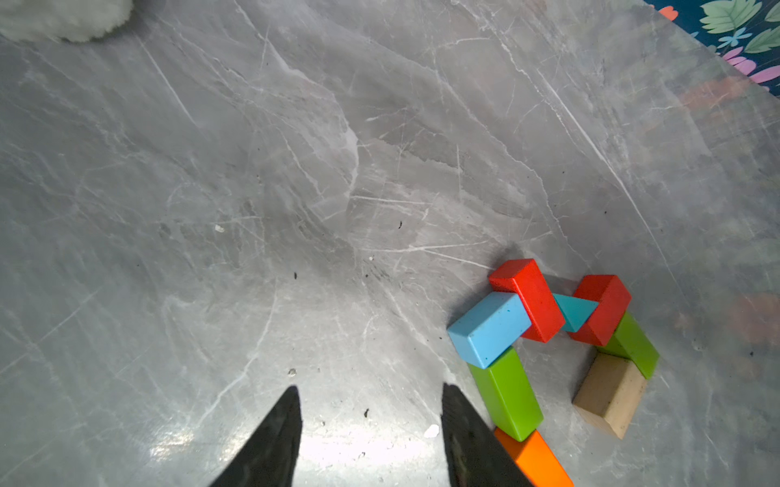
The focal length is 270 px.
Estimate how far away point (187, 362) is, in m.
0.168
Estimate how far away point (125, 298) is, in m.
0.162
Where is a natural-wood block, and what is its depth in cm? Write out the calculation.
Location: (610, 391)
Opposite edges: (594, 426), (628, 359)
Size in the image = sqrt((628 - 594)^2 + (426 - 359)^2) = 75 px
Real size: about 6.6 cm
Depth = focal length * real size / size in the image = 270 * 6.6 / 75 = 23.8 cm
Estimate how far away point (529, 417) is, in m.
0.211
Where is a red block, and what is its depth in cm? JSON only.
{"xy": [518, 276], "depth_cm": 22.0}
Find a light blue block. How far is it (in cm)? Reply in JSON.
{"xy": [494, 323], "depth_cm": 20.8}
